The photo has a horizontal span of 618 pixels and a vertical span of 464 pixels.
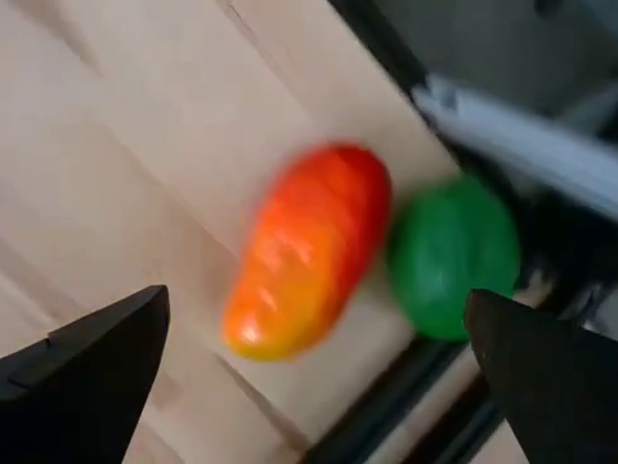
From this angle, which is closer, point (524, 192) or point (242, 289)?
point (242, 289)

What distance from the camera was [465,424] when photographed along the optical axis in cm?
29.4

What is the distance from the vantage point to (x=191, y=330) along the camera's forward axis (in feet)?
0.819

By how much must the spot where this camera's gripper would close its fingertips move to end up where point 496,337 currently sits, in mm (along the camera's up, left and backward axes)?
(-4, -37, 15)

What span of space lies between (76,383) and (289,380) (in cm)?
22.0

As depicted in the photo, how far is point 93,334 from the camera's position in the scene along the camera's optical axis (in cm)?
7.4

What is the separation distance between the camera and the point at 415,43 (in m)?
0.278

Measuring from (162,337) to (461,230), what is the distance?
0.186m

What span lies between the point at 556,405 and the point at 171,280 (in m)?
0.209

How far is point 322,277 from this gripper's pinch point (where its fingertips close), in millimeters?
97

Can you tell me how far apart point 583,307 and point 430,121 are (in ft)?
0.502

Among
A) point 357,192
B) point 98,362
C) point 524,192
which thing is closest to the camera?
point 98,362

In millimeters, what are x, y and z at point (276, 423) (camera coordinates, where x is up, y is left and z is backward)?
(-125, 22, -270)

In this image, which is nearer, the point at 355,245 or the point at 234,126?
the point at 355,245

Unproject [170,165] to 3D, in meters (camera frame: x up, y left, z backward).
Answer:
(0.039, 0.081, -0.239)

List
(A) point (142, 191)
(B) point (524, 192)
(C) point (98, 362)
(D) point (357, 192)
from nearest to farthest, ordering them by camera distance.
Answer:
(C) point (98, 362), (D) point (357, 192), (A) point (142, 191), (B) point (524, 192)

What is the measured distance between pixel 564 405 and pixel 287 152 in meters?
0.209

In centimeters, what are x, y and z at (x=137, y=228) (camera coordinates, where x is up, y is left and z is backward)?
(0.2, 10.0, -23.6)

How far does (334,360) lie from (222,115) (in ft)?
0.566

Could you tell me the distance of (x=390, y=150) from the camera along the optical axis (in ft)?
0.920

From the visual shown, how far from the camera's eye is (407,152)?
0.284 meters

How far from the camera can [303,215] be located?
0.207 metres

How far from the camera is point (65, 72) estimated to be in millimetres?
218

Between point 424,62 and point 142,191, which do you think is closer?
point 142,191

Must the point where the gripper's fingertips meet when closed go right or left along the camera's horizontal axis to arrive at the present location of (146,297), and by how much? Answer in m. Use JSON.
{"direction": "left", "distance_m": 0.042}

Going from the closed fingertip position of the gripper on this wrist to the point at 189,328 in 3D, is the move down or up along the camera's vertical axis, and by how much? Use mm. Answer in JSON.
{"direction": "down", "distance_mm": 38}

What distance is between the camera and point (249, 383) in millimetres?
263
